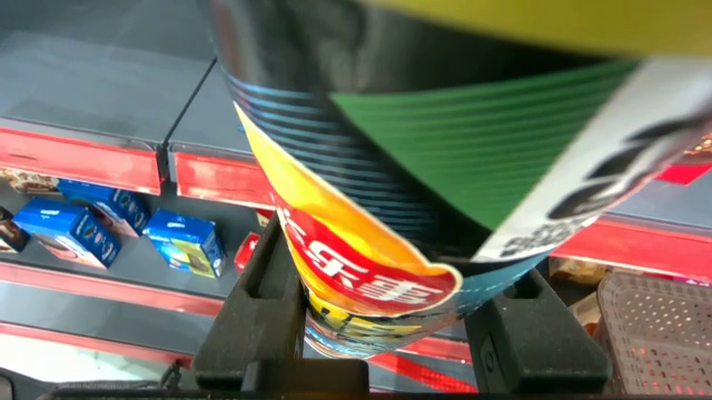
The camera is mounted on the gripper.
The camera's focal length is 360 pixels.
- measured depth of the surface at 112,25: 412mm
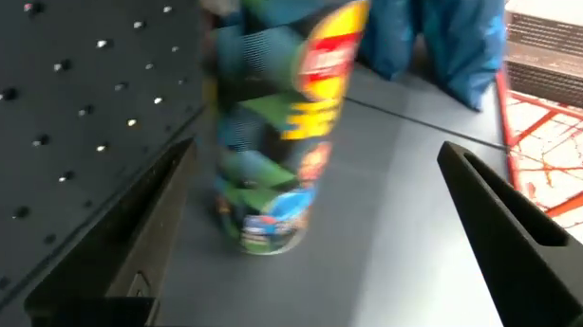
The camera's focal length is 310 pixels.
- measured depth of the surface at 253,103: 137mm
